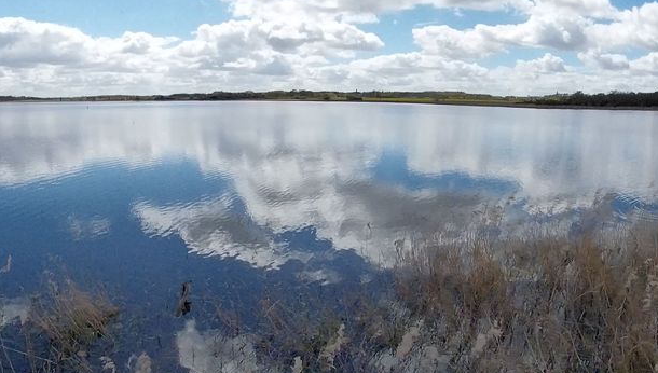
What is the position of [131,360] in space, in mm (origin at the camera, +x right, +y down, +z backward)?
(-2682, 2310, -7054)

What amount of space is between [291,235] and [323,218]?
1900 mm

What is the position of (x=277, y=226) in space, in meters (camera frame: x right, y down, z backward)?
(-1.41, 1.03, -13.80)

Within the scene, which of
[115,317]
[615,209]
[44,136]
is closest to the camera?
[115,317]

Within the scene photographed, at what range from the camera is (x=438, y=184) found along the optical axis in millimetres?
20051

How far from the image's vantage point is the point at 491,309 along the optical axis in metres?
8.11

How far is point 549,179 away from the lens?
21.2m

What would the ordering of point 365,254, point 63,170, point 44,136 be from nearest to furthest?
point 365,254, point 63,170, point 44,136

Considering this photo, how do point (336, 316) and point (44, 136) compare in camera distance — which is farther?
point (44, 136)

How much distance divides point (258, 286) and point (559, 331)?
5.16 metres

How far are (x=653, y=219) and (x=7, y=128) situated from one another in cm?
5421

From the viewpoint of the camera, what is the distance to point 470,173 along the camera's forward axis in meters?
22.7

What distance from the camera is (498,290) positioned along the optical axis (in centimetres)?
848

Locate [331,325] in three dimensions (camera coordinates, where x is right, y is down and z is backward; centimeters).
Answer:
(2, 202, -781)

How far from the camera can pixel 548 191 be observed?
1880cm

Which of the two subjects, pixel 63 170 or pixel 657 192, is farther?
pixel 63 170

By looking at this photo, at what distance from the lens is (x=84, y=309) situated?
7911mm

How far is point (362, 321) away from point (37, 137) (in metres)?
39.0

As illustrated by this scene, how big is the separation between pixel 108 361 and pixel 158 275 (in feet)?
13.2

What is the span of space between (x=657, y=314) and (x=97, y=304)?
26.1 ft

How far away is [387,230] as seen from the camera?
13546 mm

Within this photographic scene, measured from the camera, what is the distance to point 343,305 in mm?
8653
